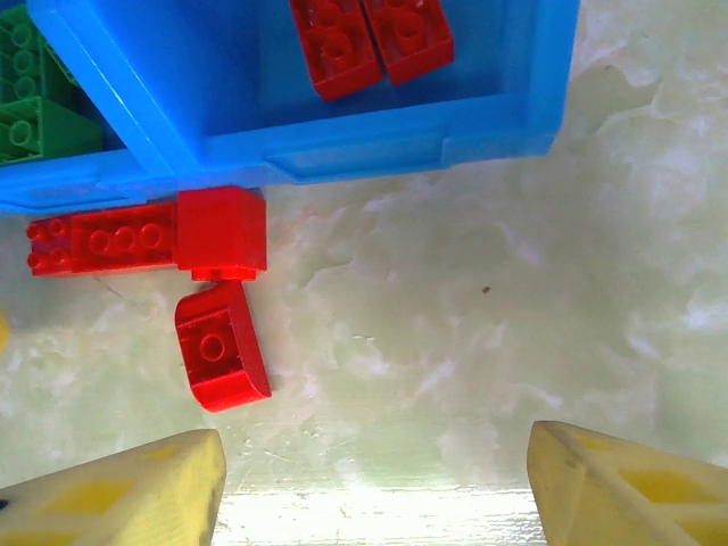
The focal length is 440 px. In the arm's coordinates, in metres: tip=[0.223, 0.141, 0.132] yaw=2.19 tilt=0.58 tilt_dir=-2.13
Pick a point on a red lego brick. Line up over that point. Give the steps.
Red lego brick: pixel (213, 321)
Going straight down, the gripper lands at: (437, 372)
Gap right in the image ~ -0.105 m
Gap up in the image ~ 0.027 m
Image right, in the arm's axes = (cos(yaw), sin(yaw)) = (cos(2.19), sin(2.19)) = (-0.580, 0.814)
Image up, in the arm's axes = (-sin(yaw), cos(yaw)) = (-0.814, -0.580)
Move = gap right * image right + gap up * image up = -0.105 * (-0.580, 0.814) + 0.027 * (-0.814, -0.580) = (0.039, -0.101) m
Goal = tip + move = (0.223, 0.141) + (0.039, -0.101) = (0.262, 0.040) m
Length of the move = sqrt(0.039**2 + (-0.101)**2) = 0.108 m
Already lined up (within 0.02 m)? 0.108 >= 0.02, so no
